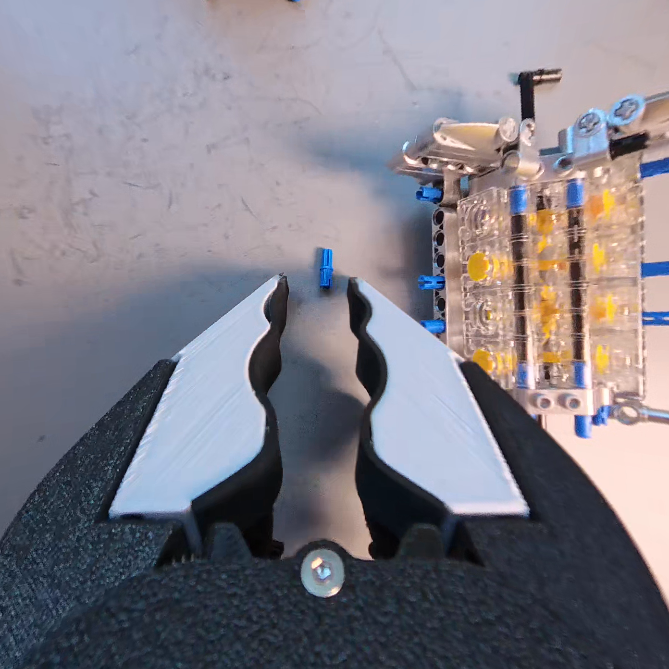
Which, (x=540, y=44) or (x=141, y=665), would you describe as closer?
(x=141, y=665)

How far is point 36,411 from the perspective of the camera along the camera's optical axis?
154 millimetres

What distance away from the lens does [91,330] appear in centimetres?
15.6

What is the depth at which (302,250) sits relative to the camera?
158 mm

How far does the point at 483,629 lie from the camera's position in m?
0.048

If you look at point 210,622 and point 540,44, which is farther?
point 540,44

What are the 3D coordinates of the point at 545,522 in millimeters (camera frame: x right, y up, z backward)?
(33, -30, -64)

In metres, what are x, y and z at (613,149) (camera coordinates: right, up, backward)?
(0.075, 0.050, -0.106)

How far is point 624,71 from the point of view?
0.529 feet

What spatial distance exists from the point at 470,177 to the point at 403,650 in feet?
0.450

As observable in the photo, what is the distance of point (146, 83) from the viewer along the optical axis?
161mm

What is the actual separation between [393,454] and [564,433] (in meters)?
0.114

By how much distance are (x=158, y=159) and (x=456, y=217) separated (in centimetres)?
12.4

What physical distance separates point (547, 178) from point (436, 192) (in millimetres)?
35

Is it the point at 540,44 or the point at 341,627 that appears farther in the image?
the point at 540,44

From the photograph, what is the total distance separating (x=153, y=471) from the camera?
6.9 centimetres

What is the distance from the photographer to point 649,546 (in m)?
0.152

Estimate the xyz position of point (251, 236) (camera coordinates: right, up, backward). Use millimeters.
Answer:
(-35, 41, -158)

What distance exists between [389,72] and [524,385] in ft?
0.449

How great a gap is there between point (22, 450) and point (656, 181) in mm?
278

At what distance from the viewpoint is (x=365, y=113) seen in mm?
160
